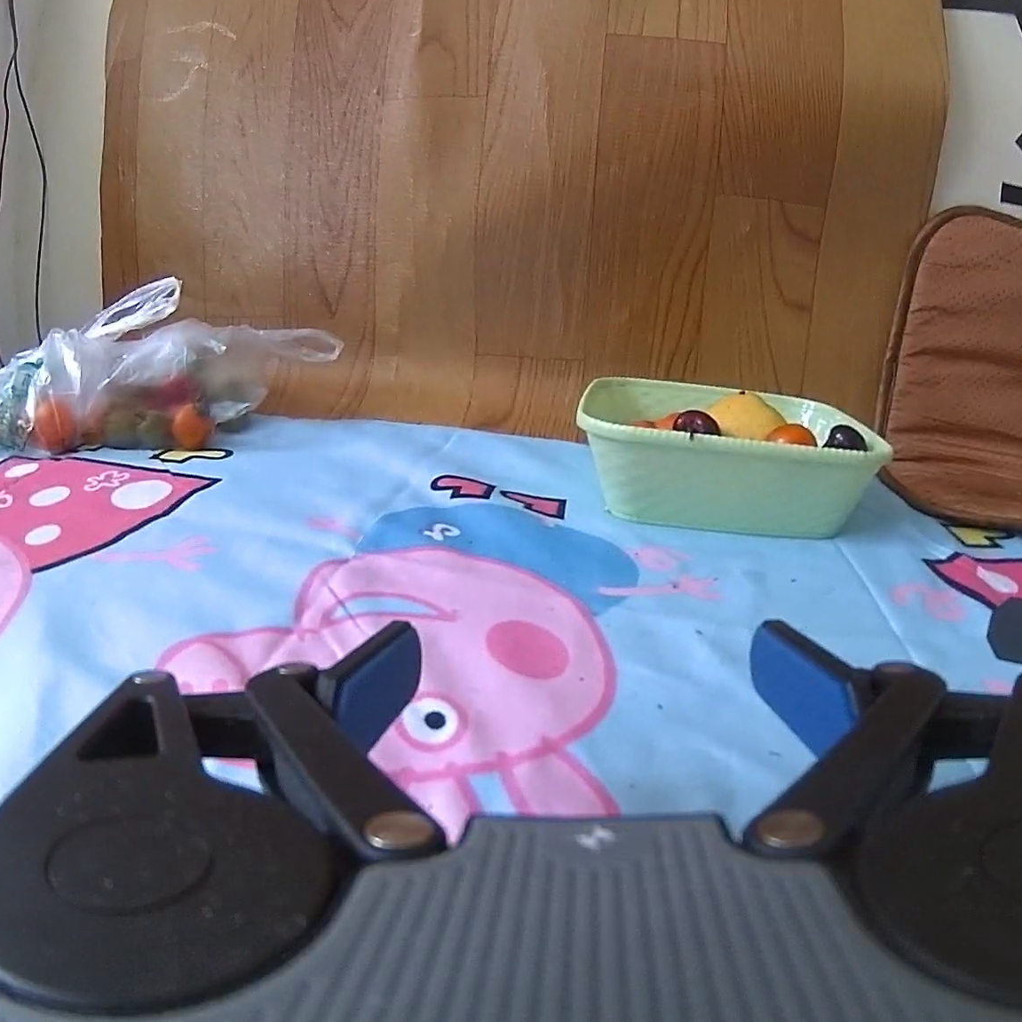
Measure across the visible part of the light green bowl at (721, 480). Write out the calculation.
Physical span ~ 14.9 cm
Edge pixels: (589, 444), (874, 477)
Span in pixels = sqrt((874 - 589)**2 + (477 - 444)**2) = 287 px
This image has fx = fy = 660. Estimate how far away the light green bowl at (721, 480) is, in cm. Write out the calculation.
Depth = focal length * physical span / span in pixels = 660 * 14.9 / 287 = 34.3 cm
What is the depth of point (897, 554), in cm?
32.2
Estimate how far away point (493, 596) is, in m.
0.259
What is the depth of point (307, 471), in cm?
37.1
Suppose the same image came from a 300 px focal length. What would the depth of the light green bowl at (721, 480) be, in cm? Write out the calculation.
Depth = focal length * physical span / span in pixels = 300 * 14.9 / 287 = 15.6 cm
